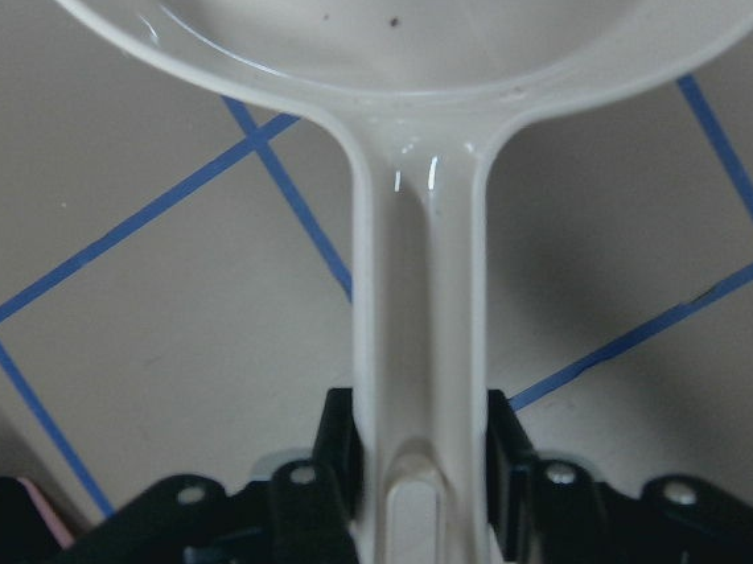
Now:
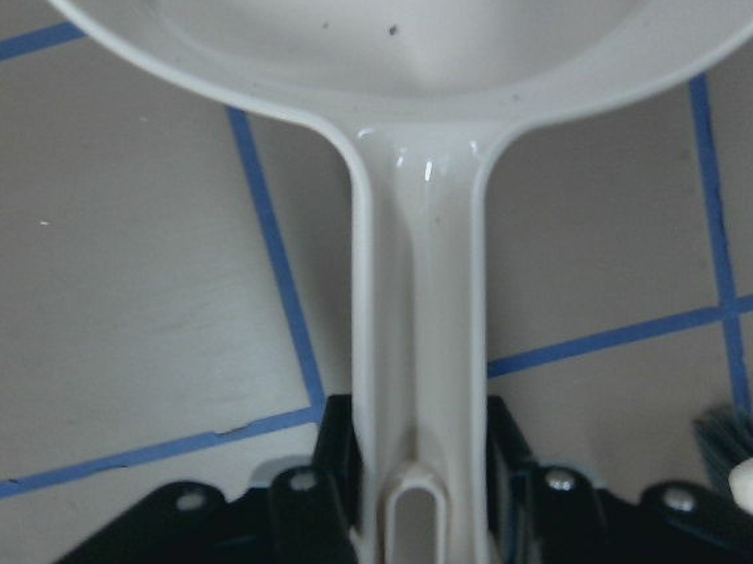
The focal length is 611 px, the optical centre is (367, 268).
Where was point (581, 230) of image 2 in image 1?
out of view
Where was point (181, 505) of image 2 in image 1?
on the gripper
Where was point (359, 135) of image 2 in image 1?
moved
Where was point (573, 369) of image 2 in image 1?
out of view
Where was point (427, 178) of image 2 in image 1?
moved
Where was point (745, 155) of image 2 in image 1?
out of view
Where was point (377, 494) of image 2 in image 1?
moved
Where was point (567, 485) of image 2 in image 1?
on the gripper
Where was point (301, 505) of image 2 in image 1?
on the gripper
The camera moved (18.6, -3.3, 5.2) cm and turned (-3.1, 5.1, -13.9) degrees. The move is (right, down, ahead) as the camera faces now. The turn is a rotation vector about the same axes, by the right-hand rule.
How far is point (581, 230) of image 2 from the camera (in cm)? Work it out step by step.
Same point in image 1: out of view, so can't triangulate
Estimated depth ≈ 33.8 cm
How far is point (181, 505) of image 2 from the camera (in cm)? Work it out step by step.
Same point in image 1: it moves with the camera, so can't triangulate
Estimated depth ≈ 9.9 cm
